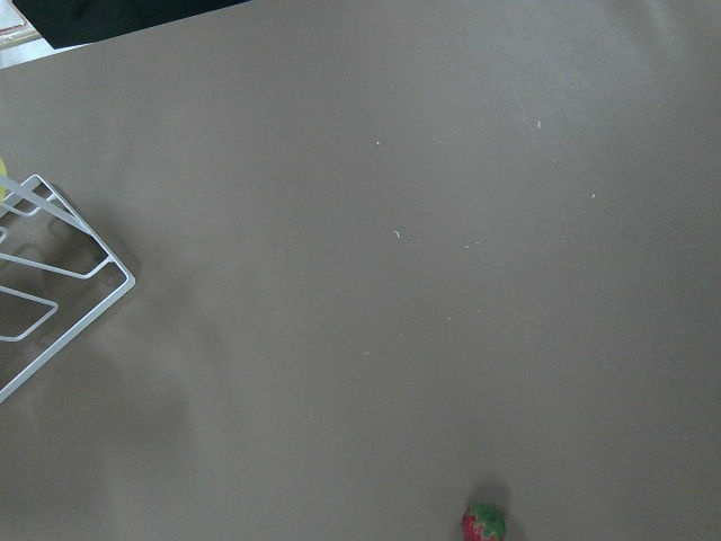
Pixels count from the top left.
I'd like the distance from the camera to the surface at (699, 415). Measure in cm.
41.7 cm.
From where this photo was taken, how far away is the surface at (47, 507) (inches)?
15.9 in.
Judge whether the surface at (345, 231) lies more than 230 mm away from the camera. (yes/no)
Yes.
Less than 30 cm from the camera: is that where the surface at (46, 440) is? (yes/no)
No.
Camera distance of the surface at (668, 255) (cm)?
44.6 cm.
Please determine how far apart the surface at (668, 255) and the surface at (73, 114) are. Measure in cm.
54.1 cm.
